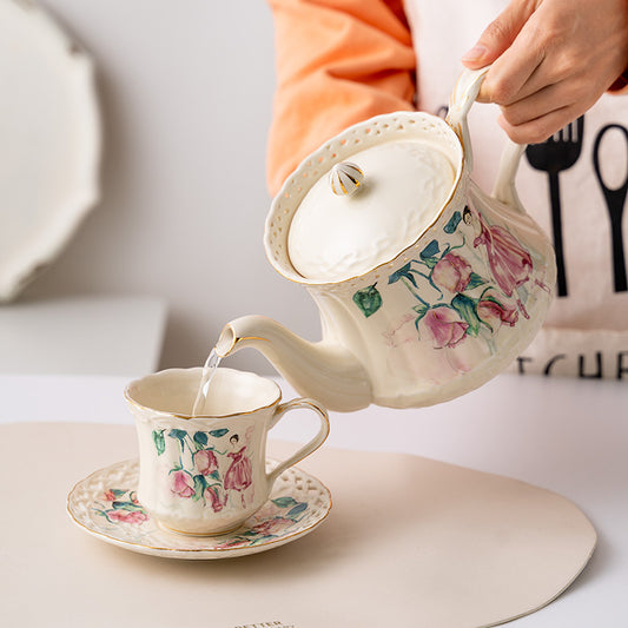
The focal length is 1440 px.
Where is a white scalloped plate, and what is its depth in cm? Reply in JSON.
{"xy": [145, 535], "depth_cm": 79.3}
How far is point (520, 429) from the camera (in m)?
0.997
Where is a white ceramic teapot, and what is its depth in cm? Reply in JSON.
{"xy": [403, 264], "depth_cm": 77.8}
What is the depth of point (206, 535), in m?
0.800
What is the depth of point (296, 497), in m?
0.846
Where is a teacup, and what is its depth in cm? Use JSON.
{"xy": [210, 445], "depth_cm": 78.3}
